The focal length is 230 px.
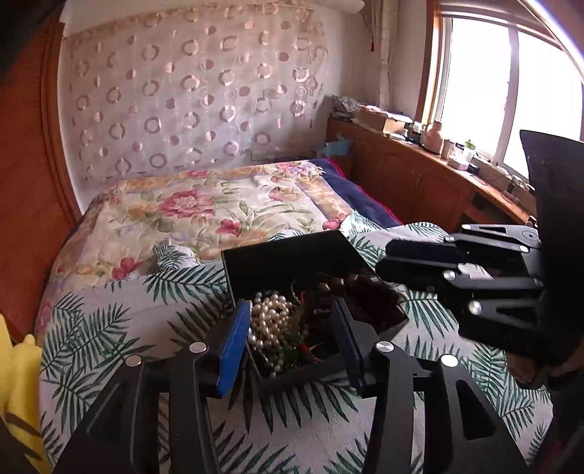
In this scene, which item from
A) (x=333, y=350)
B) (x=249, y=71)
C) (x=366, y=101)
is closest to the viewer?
(x=333, y=350)

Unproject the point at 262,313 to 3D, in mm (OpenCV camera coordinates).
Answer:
(-25, 55, 183)

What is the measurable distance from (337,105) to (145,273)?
2073 mm

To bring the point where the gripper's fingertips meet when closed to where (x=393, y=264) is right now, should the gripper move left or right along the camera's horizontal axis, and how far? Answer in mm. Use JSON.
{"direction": "right", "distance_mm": 63}

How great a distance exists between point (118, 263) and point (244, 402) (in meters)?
0.69

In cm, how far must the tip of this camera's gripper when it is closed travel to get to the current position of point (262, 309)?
6.5

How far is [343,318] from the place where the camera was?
99 mm

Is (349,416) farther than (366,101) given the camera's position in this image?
No

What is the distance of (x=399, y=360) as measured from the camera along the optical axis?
65 millimetres

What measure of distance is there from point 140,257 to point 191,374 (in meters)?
0.73

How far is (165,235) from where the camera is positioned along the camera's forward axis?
0.72 meters

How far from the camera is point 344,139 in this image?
1756 millimetres

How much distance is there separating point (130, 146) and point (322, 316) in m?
1.99

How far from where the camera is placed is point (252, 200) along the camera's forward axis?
0.97m

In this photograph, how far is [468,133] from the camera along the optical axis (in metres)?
1.16

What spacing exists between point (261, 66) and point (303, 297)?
76.86 inches

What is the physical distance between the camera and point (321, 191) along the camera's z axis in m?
1.08

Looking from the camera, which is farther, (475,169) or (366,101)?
(366,101)

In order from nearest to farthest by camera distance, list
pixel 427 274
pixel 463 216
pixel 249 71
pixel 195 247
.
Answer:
pixel 427 274 → pixel 195 247 → pixel 463 216 → pixel 249 71

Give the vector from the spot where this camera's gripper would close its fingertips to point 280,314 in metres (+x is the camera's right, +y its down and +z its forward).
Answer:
(-0.010, 0.022, 0.057)

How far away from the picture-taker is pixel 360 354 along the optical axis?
0.07 metres

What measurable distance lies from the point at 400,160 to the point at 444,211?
1.558 ft

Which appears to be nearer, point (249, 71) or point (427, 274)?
point (427, 274)

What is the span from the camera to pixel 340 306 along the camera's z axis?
10.7 cm

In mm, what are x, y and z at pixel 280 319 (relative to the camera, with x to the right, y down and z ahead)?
(-10, 61, 185)

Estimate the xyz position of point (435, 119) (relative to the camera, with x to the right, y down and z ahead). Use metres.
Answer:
(1.241, -1.112, 1.401)

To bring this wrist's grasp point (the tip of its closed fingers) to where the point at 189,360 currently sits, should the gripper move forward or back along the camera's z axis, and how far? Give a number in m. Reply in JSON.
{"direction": "back", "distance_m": 0.064}
